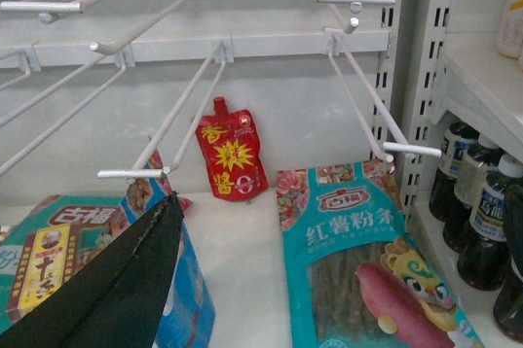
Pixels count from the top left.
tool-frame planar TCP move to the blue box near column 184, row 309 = 0.131 m to the left; 0.294 m down
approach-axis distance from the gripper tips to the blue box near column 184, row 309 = 0.169 m
